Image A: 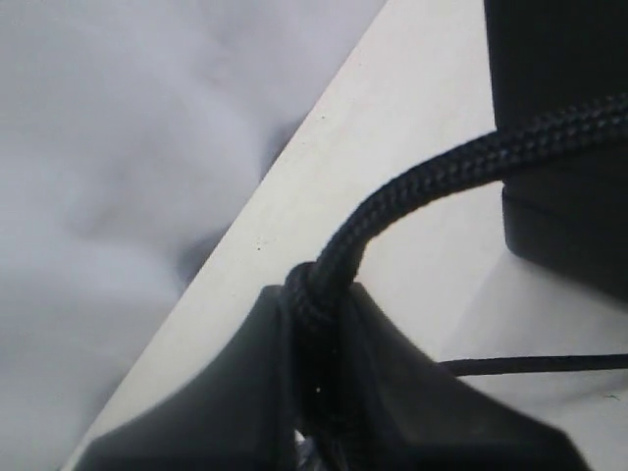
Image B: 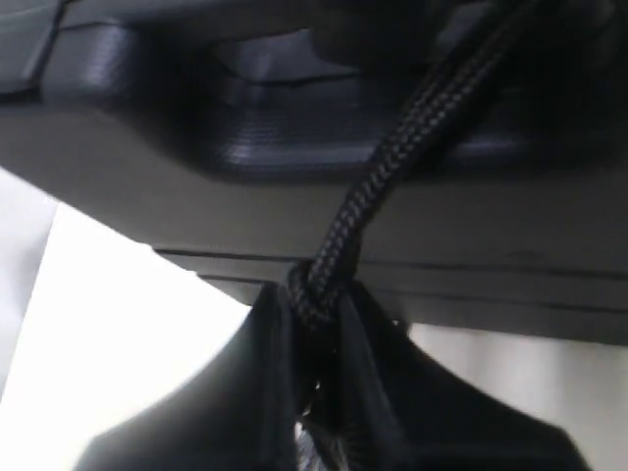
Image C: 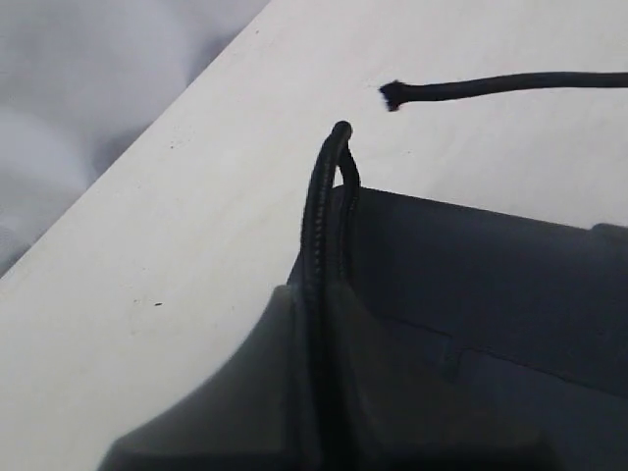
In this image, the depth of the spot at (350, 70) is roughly 0.39 metres.
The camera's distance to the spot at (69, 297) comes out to 0.37 metres.
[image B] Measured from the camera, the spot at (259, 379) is 0.08 metres away.
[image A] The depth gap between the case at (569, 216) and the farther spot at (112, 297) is 0.15 metres.
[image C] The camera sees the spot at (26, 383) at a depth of 0.34 metres.
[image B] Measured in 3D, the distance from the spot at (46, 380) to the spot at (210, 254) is 0.26 metres.
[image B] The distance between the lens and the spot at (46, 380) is 0.40 metres.
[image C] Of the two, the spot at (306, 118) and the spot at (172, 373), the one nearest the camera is the spot at (172, 373).
